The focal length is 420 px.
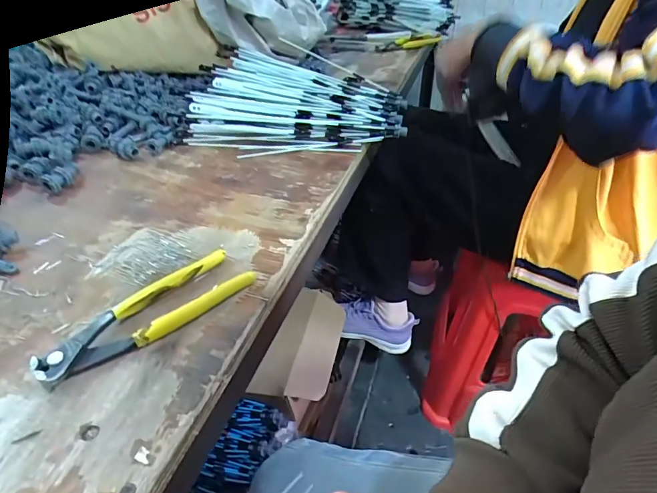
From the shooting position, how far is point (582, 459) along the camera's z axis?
23.8 centimetres

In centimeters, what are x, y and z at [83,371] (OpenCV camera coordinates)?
(-17.7, 9.0, 30.0)

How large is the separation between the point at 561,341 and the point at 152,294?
0.317 metres

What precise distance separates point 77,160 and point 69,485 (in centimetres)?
47.9

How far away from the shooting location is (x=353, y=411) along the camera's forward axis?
1.147 m

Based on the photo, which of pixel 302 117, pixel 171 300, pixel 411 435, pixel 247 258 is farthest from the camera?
pixel 411 435

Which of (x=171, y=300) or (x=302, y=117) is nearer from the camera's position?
(x=171, y=300)

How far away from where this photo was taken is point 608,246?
25.05 inches

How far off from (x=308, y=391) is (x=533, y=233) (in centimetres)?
50.2

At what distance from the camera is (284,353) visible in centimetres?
86.2

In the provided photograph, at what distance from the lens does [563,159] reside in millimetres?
622

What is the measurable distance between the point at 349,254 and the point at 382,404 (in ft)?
1.441

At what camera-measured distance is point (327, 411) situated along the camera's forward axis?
0.952m

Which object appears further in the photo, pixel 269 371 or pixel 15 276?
pixel 269 371

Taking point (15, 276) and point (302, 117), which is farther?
point (302, 117)

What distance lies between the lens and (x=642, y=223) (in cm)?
62.5

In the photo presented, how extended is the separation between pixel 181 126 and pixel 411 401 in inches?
37.01

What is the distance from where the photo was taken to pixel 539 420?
0.256 m

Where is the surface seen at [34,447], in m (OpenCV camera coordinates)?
(-0.182, 0.125, 0.258)

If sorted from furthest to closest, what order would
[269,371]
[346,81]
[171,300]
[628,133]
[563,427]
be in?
[269,371], [346,81], [628,133], [171,300], [563,427]

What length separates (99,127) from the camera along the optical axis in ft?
2.136

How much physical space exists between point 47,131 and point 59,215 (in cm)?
22.4

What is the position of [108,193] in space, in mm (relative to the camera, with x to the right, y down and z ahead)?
(-270, -65, 509)
